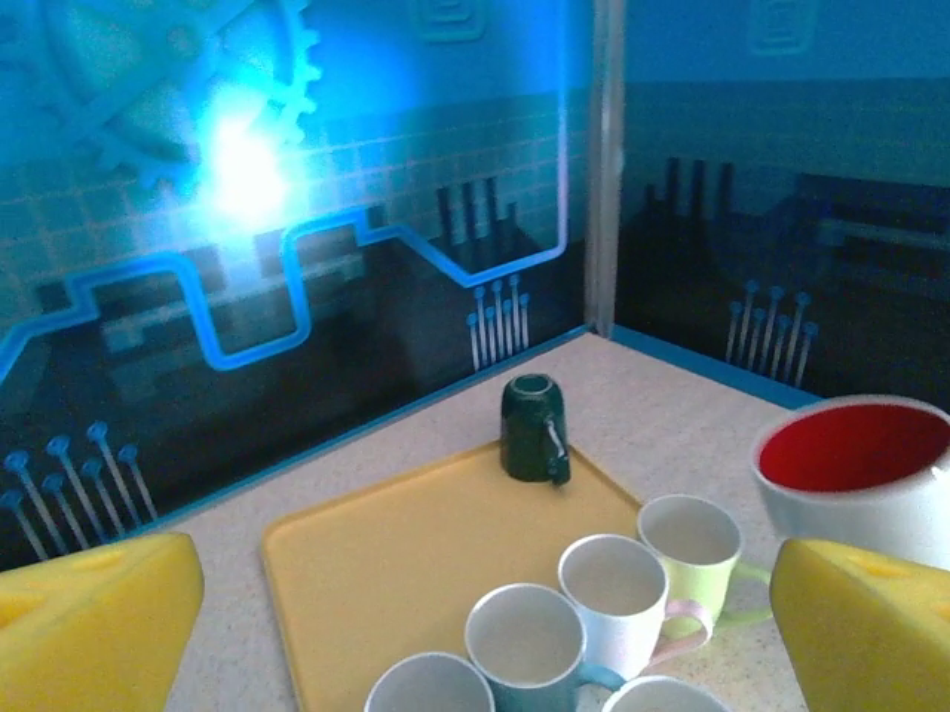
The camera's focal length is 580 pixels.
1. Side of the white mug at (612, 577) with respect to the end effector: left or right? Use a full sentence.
To bring the tool in line with the white mug at (612, 577), nudge it right.
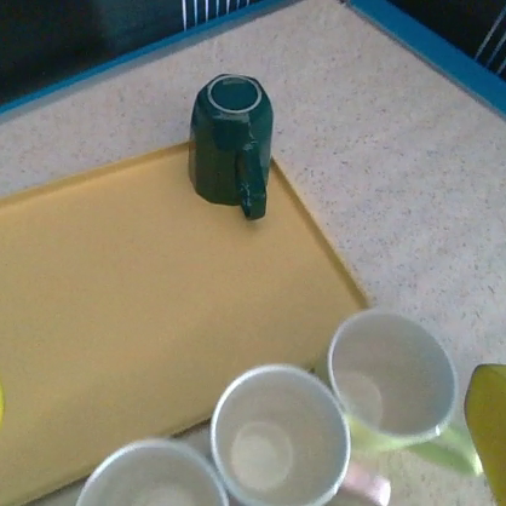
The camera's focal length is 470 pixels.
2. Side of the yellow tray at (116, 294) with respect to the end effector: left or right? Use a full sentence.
To bring the tool in line with the yellow tray at (116, 294), nudge it left.
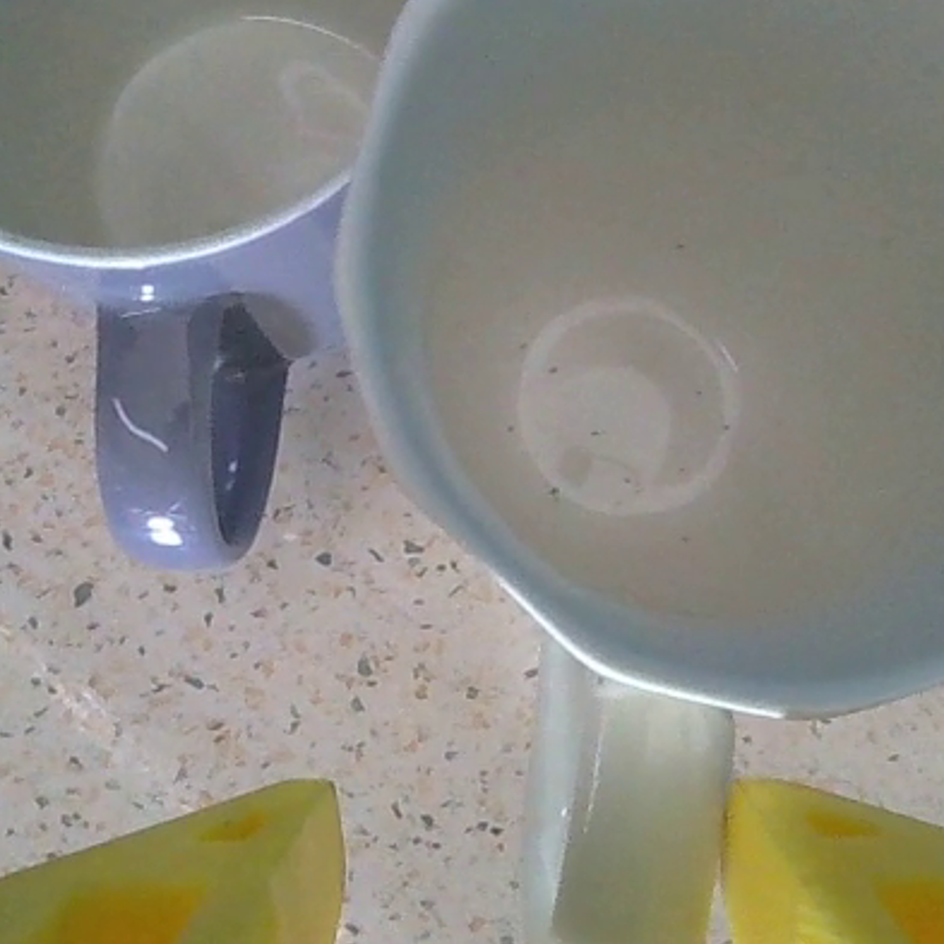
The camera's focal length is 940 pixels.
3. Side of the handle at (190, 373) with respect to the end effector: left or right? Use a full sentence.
To bring the tool in line with the handle at (190, 373), nudge it left.
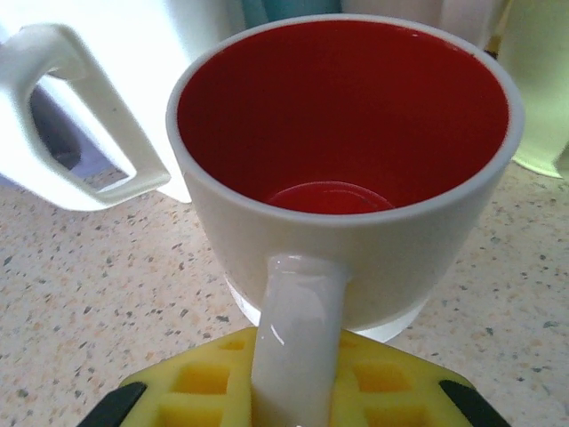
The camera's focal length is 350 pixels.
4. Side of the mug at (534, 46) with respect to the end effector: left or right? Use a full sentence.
To bring the tool in line with the mug at (534, 46), nudge it right.
